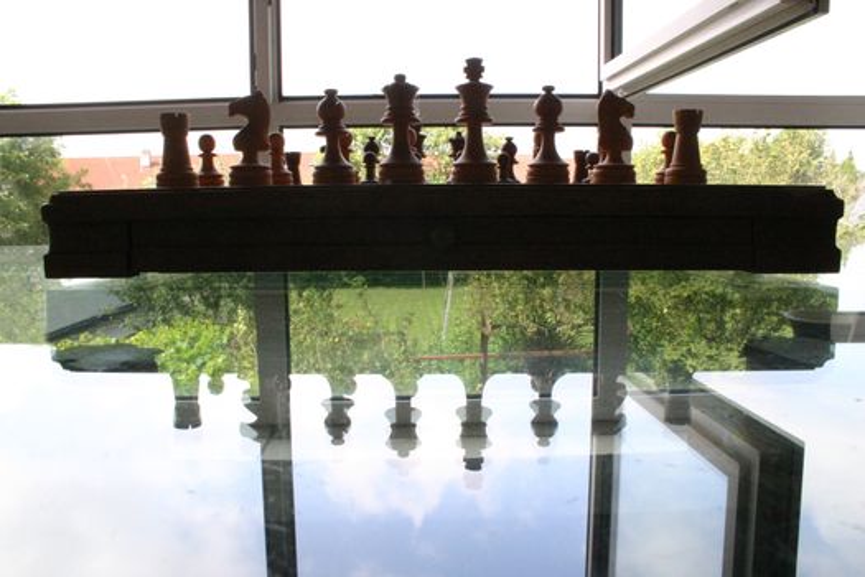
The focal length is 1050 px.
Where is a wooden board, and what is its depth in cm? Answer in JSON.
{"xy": [439, 231], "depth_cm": 65.1}
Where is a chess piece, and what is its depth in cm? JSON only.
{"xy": [473, 126], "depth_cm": 69.6}
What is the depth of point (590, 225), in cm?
65.7
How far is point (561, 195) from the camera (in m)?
0.654
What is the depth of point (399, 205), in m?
0.651
